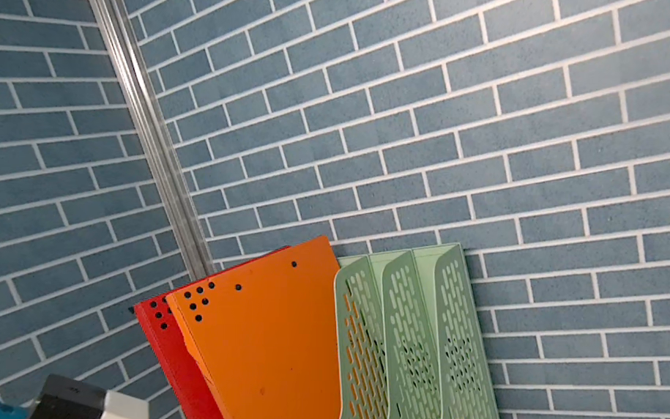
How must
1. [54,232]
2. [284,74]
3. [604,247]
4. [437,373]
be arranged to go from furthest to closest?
[54,232] > [284,74] > [437,373] > [604,247]

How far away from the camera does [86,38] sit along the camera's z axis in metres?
0.954

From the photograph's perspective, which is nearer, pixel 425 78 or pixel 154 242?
pixel 425 78

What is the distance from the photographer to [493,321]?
0.684m

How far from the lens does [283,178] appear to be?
87.3 cm

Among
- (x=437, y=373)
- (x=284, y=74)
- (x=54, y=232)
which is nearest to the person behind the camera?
(x=437, y=373)

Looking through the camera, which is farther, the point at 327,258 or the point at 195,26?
the point at 195,26

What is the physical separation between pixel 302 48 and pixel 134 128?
0.365 meters

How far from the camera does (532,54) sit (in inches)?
22.58

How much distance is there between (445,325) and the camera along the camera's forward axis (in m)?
0.637

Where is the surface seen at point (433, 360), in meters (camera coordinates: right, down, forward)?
(0.138, 0.196, 0.661)

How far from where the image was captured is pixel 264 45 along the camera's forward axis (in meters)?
0.827

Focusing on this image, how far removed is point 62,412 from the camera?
0.259 meters

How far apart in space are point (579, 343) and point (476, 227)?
0.682ft

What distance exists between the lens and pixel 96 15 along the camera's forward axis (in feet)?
3.187

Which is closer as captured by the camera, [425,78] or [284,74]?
[425,78]

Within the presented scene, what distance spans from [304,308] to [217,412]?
174mm

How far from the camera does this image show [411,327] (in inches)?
27.92

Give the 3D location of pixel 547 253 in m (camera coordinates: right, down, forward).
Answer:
(0.285, 0.055, 0.615)

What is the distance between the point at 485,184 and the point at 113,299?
25.03 inches

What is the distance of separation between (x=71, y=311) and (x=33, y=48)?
37.2 centimetres

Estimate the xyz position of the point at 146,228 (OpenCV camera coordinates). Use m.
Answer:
(-0.309, 0.037, 0.967)

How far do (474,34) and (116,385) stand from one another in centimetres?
75.2
